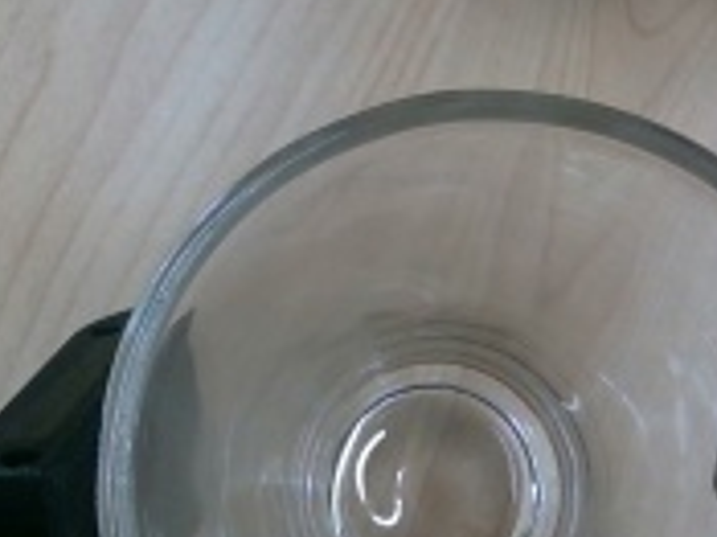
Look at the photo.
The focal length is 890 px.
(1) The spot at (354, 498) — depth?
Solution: Approximately 16.8 centimeters
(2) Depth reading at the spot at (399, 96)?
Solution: Approximately 21.3 centimeters
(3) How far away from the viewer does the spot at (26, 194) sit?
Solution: Approximately 20.7 centimeters
